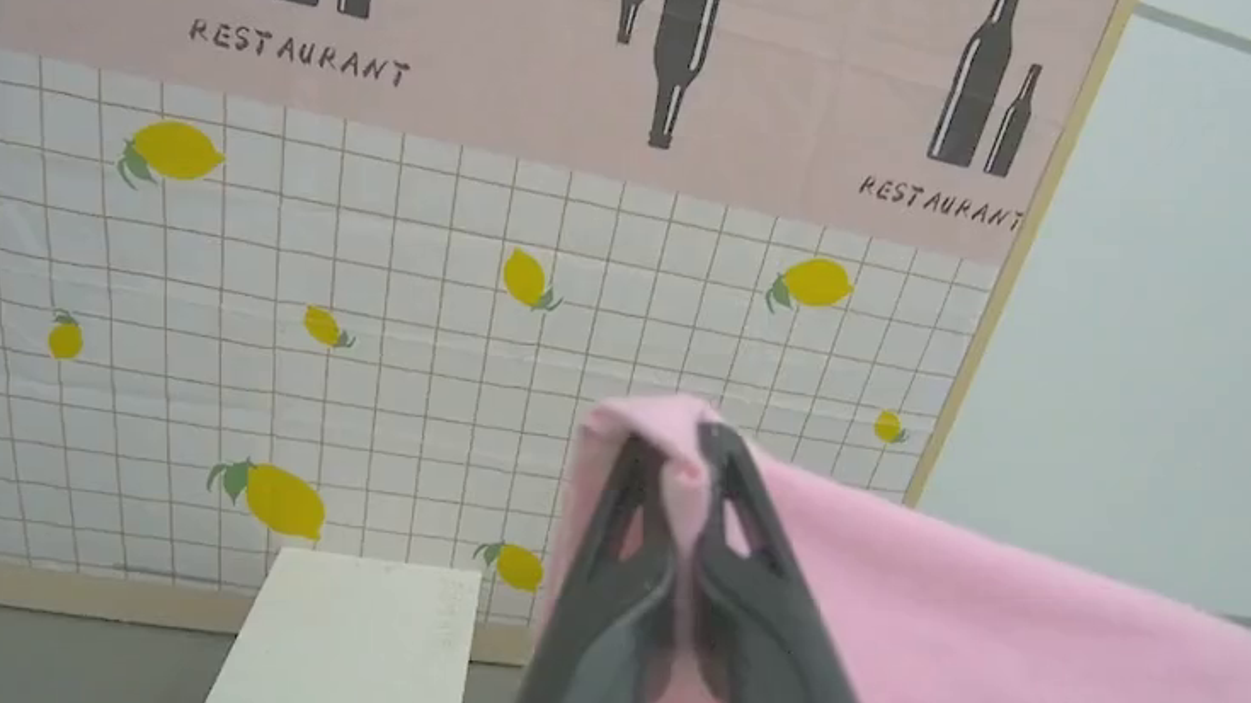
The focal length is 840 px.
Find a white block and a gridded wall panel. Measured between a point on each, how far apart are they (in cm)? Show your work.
White block: pixel (332, 678), depth: about 77.5 cm
Gridded wall panel: pixel (79, 251), depth: about 73.9 cm
Offset across the image: about 44.7 cm
Depth offset = 77.5 - 73.9 = 3.6 cm
Total distance = sqrt(offset across the image^2 + depth offset^2) = sqrt(44.7^2 + 3.6^2) = 44.8 cm
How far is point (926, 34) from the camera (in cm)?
73.0
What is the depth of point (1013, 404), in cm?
111.9
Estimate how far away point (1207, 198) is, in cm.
100.9
